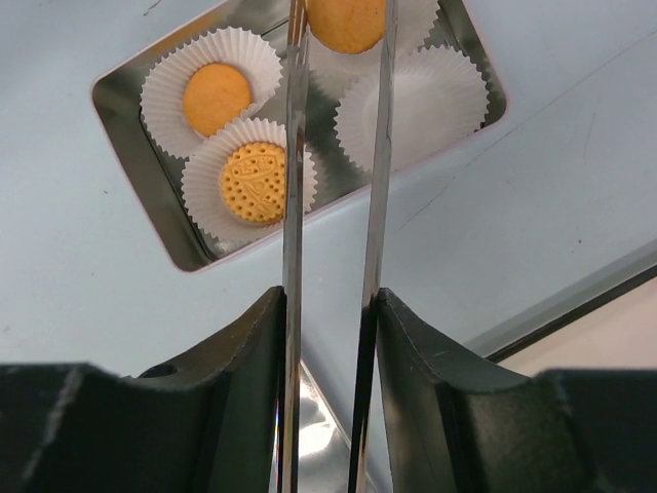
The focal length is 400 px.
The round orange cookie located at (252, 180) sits 0.115 m from the gripper's fingertips.
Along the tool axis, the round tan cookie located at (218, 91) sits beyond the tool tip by 0.143 m.
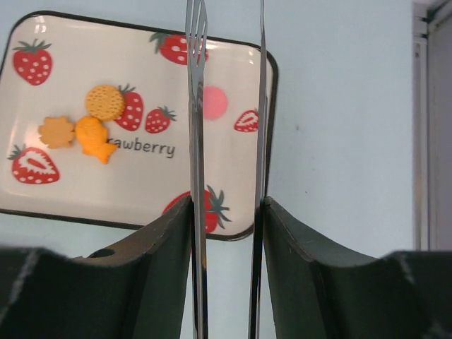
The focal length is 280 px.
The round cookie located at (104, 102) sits 0.277 m from the gripper's fingertips.
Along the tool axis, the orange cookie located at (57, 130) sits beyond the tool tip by 0.171 m.
